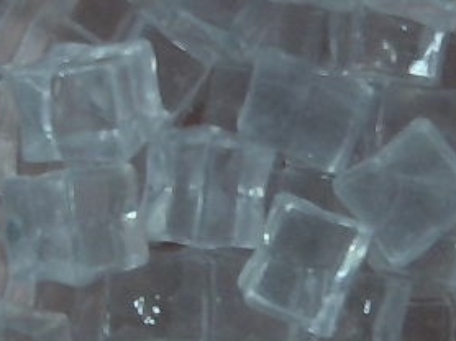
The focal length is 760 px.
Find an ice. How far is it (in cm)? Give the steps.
Position in the image: (207, 176)
Opposite edges: (196, 247), (215, 128)
Apparent size = √((215 − 196)² + (247 − 128)²) = 121 px
Real size ≈ 2.5 cm
Distance from the camera = focal length × real size / apparent size = 760 × 2.5 / 121 = 15.7 cm
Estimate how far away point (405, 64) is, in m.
0.164
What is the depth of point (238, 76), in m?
0.161
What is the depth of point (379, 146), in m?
0.163
